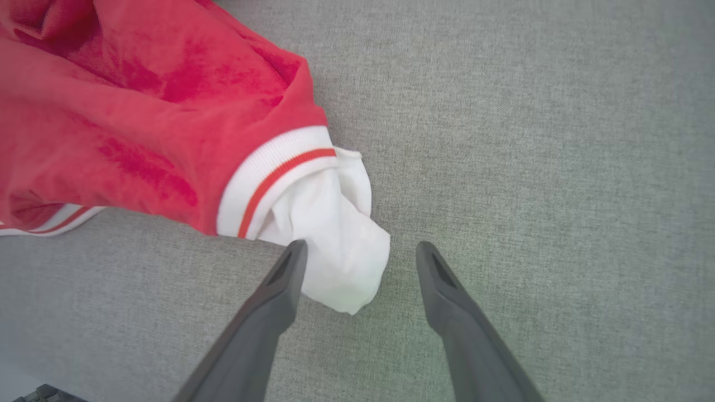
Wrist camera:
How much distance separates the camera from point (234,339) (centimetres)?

6.5cm.

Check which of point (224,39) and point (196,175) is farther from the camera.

Point (224,39).

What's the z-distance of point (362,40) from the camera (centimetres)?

16.3cm.

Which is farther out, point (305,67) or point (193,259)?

Point (193,259).

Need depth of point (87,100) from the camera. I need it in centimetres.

11.7cm.

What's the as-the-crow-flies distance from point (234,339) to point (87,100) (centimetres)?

13.0cm.

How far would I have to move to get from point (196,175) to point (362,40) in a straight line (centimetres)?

12.1cm.

